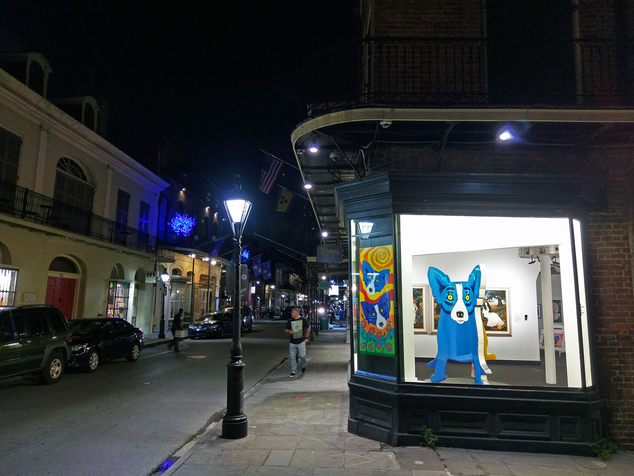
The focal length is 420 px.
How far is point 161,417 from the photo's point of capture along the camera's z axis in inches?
292

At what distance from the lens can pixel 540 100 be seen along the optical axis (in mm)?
6492

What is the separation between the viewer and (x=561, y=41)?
645 centimetres

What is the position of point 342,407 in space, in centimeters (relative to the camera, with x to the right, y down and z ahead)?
(47, 319, 793)

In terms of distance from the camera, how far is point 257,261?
108 ft

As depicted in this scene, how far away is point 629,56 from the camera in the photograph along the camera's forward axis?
20.2ft

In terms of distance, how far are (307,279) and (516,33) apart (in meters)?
24.0

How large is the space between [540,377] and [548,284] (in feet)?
5.90

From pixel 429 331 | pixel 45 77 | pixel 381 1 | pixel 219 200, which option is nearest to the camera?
pixel 381 1

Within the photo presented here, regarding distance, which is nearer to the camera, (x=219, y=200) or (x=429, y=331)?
(x=429, y=331)

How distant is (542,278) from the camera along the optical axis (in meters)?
8.06

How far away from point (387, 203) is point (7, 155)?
15738mm

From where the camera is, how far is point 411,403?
19.0 feet

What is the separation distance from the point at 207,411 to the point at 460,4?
8.37 meters

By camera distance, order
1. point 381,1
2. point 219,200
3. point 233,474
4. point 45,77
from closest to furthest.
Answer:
point 233,474
point 381,1
point 45,77
point 219,200

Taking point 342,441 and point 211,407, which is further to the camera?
point 211,407

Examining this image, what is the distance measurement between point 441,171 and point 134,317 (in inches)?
893

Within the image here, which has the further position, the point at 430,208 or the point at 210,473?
the point at 430,208

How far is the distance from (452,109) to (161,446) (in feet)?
20.0

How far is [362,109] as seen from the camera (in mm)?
5766

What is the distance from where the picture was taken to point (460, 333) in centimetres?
711

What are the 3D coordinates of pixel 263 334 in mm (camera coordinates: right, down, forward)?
(-3458, 6233, 27141)

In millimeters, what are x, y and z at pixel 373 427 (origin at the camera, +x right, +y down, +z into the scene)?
(809, 2713, 6031)
